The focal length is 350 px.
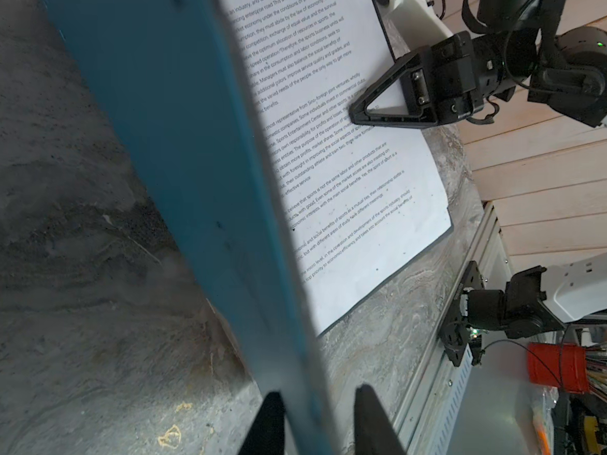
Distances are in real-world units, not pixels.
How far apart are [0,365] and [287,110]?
22.9 centimetres

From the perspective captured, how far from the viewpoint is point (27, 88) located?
21.2cm

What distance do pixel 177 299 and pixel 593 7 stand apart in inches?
30.84

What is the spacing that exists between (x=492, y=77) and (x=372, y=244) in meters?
0.18

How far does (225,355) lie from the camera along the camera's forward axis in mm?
284

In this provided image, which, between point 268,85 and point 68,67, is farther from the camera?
point 268,85

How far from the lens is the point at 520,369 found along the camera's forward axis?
0.79 meters

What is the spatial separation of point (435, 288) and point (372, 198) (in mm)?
303

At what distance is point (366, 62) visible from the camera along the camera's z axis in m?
0.31

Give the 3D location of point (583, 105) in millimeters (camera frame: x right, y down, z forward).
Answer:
(260, -106, 305)

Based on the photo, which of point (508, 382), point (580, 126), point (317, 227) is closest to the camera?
point (317, 227)

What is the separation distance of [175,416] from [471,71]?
1.108 ft

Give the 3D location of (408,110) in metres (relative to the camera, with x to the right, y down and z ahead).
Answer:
(0.098, -0.102, 0.316)

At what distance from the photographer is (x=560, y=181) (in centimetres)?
71.7

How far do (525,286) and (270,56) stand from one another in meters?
0.48

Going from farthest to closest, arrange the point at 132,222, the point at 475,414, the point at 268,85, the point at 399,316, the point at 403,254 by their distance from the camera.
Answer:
the point at 475,414 → the point at 399,316 → the point at 403,254 → the point at 268,85 → the point at 132,222

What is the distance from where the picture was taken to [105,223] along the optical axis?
234 millimetres

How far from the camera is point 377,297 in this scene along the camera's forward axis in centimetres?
44.0

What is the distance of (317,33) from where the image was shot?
285 mm

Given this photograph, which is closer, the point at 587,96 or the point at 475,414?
the point at 587,96

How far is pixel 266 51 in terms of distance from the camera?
268mm

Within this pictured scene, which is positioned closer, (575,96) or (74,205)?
(74,205)

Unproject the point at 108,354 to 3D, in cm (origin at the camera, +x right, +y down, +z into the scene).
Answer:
(-12.2, 7.4, 22.9)
